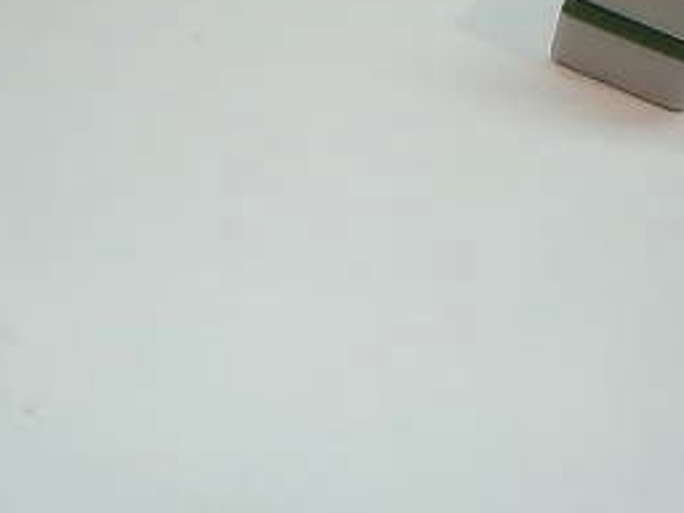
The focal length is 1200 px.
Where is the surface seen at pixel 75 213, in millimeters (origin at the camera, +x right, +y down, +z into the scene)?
(-65, -10, 294)

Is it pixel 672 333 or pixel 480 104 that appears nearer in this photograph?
pixel 672 333

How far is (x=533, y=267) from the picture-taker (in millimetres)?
300

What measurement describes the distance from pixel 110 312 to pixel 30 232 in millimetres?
32

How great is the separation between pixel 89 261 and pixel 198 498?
69 mm

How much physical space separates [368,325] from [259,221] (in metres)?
0.042

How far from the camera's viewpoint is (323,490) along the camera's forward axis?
0.246 m

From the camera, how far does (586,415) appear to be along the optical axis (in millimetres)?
268

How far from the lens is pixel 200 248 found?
0.291 meters

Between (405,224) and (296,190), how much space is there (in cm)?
3.0

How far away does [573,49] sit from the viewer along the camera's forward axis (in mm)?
362

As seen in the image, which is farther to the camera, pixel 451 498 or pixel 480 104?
pixel 480 104

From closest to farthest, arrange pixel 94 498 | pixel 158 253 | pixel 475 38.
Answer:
pixel 94 498 → pixel 158 253 → pixel 475 38

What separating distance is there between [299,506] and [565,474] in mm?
56

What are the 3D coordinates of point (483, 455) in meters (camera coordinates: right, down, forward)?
(0.029, 0.041, 0.258)

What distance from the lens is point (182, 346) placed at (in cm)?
26.9

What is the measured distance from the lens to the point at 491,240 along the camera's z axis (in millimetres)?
305

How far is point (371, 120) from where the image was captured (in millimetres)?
334

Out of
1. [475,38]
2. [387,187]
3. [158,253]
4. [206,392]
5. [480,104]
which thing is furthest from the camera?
[475,38]

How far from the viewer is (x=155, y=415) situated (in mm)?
254

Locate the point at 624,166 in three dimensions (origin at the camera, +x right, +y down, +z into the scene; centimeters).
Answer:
(7.8, -2.5, 33.4)

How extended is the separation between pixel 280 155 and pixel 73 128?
55 mm

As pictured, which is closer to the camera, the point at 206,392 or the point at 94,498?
the point at 94,498
